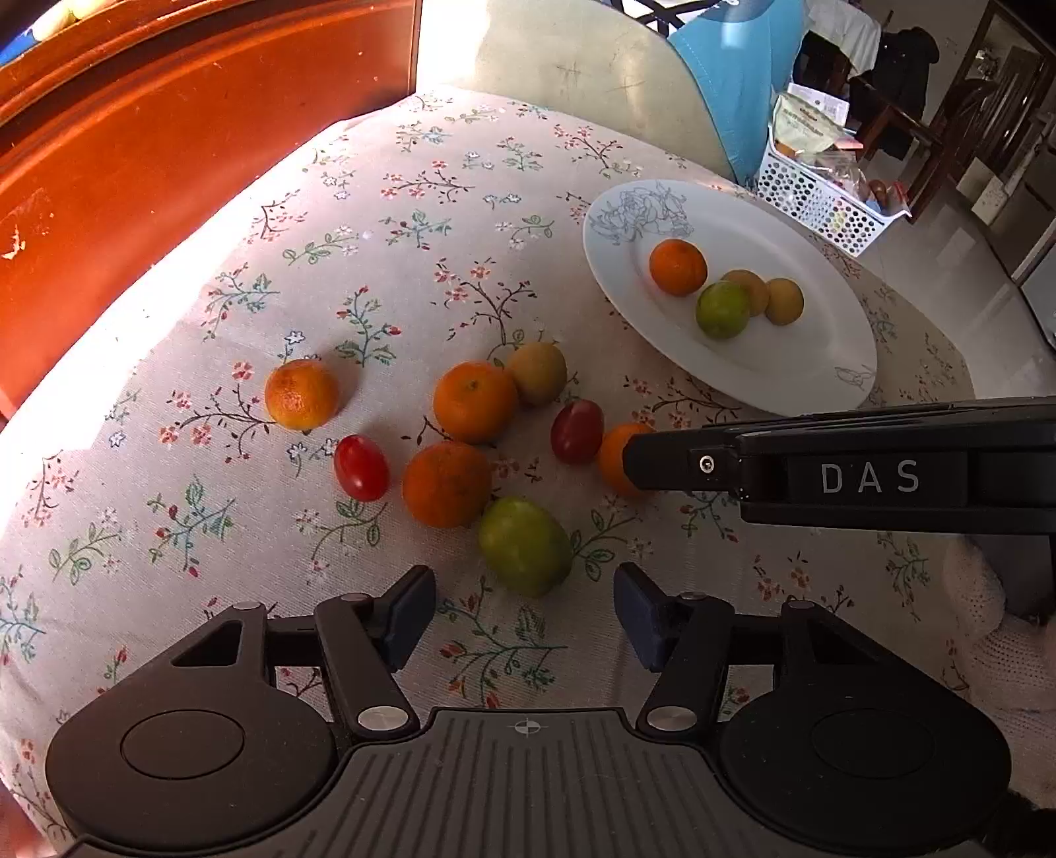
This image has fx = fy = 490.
Tell me: the perforated white basket or the red-brown wooden cabinet, which is nearer the camera? -> the red-brown wooden cabinet
Looking at the picture, what's the actual width of the green fruit? Round it. -> roughly 1 in
How far off is the floral tablecloth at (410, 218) from whoever took this picture? Round it. -> roughly 11 in
